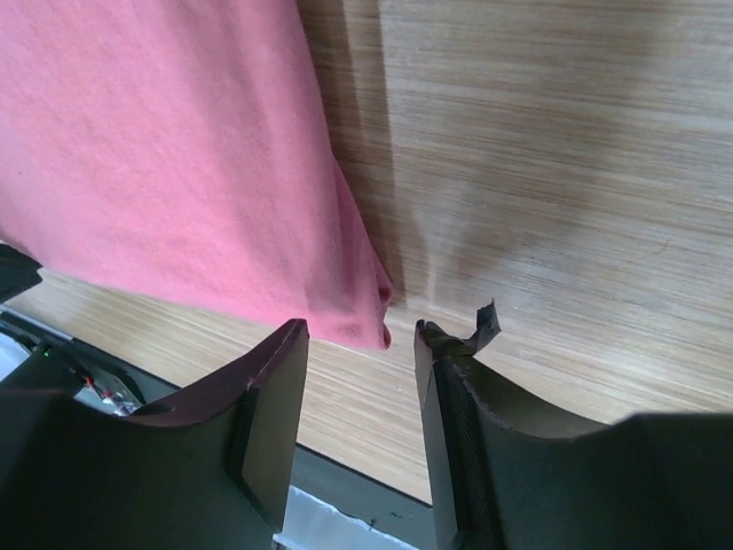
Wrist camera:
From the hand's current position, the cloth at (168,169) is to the left.
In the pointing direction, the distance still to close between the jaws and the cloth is 0.040 m.
